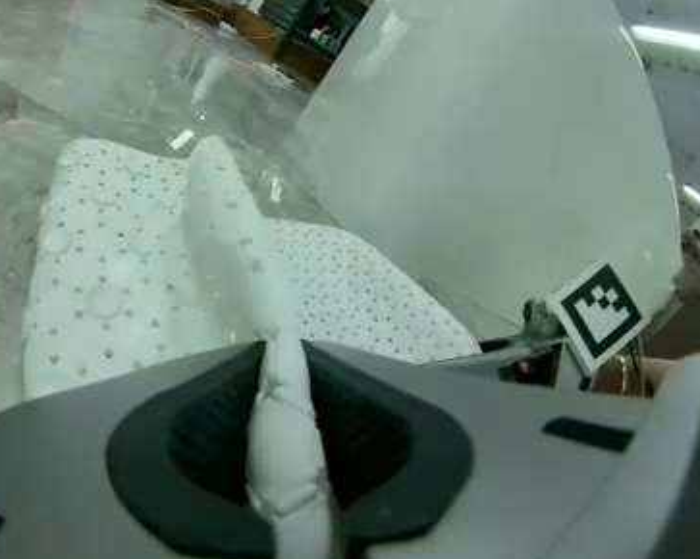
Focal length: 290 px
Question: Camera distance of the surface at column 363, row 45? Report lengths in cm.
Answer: 66.1

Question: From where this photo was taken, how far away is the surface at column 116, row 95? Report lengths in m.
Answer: 0.275

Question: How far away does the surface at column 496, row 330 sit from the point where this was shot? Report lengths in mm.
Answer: 630

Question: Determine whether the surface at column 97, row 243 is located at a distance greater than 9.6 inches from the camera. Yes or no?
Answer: No.

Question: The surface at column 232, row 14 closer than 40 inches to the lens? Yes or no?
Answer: No.

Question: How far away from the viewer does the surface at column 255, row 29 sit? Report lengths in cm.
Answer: 209.2

